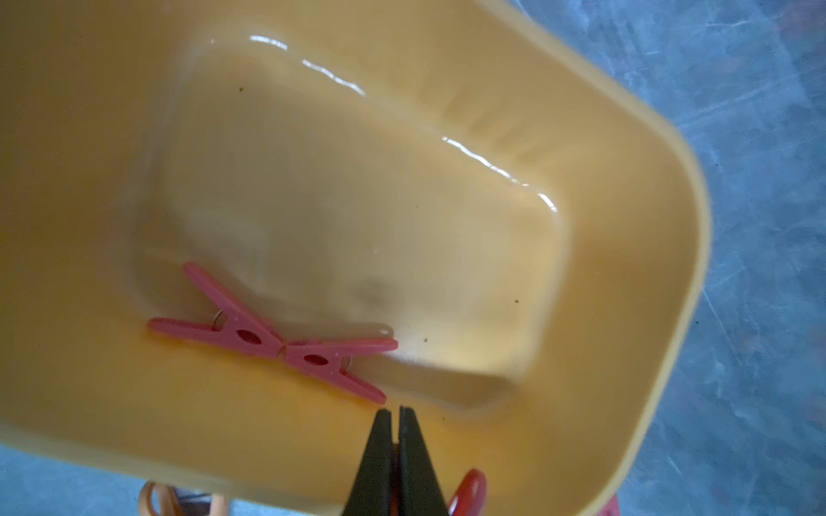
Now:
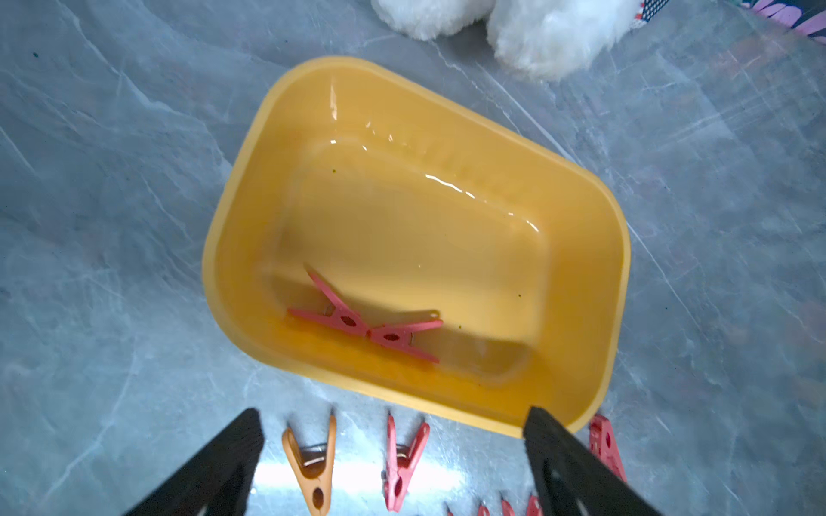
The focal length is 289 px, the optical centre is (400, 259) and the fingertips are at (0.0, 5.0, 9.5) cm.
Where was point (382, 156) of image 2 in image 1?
[321, 69]
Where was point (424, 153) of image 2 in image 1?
[392, 71]
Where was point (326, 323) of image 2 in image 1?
[211, 341]
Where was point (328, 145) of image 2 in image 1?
[230, 41]
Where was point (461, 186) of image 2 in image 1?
[447, 131]
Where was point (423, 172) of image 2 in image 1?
[388, 102]
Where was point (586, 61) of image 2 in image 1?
out of view
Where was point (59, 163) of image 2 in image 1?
out of view
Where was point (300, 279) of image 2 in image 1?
[178, 263]
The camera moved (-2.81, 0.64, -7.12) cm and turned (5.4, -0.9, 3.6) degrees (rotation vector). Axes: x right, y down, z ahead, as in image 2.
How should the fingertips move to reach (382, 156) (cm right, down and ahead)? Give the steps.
Same point in image 1: (321, 69)
Lens distortion: small
With the camera's turn undone = (321, 69) rotated by (-5.4, 0.9, -3.6) degrees = (320, 111)
Disparity in x = 320 - 382 = -62 px
Pixels from centre = 320 - 400 = -80 px
Depth = (focal length * move right - pixels from centre * move ahead) / disparity = (289 * (-2.81) - (-80) * (-7.12)) / (-62) = (-812.09 - 569.6) / (-62) = -1381.69 / (-62) = 22.3 cm
Right of the camera ~ -1.4 cm
Down from the camera ~ -7.4 cm
Offset = (right, down, depth) - fingertips = (-1.4, -7.4, 22.3) - (0.0, 5.0, 9.5) = (-1.4, -12.4, 12.8) cm
Between the fingers? no
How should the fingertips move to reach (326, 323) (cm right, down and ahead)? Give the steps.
Same point in image 1: (211, 341)
Lens distortion: small
With the camera's turn undone = (211, 341) rotated by (-5.4, 0.9, -3.6) degrees = (218, 382)
Disparity in x = 218 - 326 = -108 px
Pixels from centre = 218 - 400 = -182 px
Depth = (focal length * move right - pixels from centre * move ahead) / disparity = (289 * (-2.81) - (-182) * (-7.12)) / (-108) = (-812.09 - 1295.84) / (-108) = -2107.93 / (-108) = 19.5 cm
Right of the camera ~ -5.0 cm
Down from the camera ~ 4.1 cm
Offset = (right, down, depth) - fingertips = (-5.0, 4.1, 19.5) - (0.0, 5.0, 9.5) = (-5.0, -0.9, 10.0) cm
Between the fingers? no
